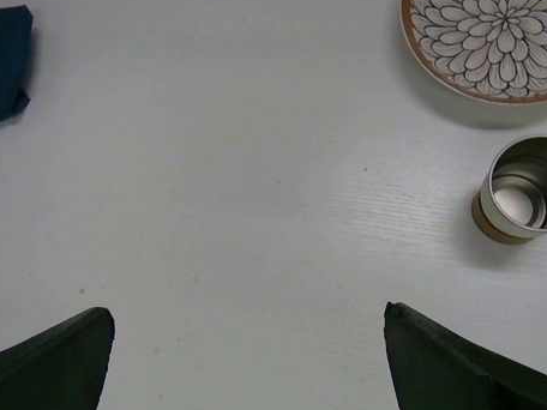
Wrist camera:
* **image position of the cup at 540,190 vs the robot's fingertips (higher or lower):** higher
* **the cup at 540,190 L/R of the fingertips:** right
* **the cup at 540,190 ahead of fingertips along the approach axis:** 231 millimeters
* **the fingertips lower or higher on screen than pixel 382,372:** higher
